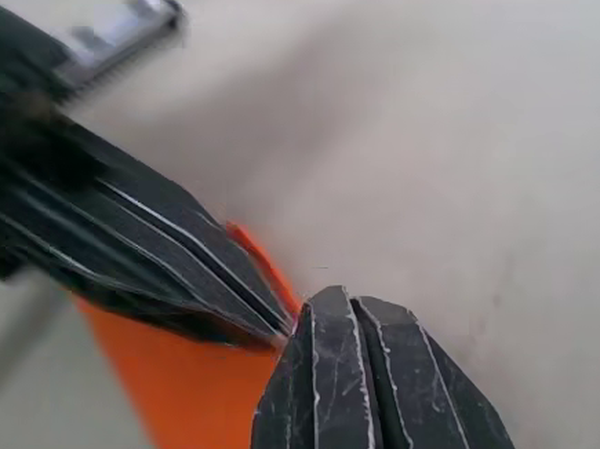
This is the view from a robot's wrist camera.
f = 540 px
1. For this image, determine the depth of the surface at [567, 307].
Approximately 4.0 in.
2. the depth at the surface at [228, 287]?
Approximately 4.6 in.
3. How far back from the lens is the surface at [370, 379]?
Approximately 2.7 in.
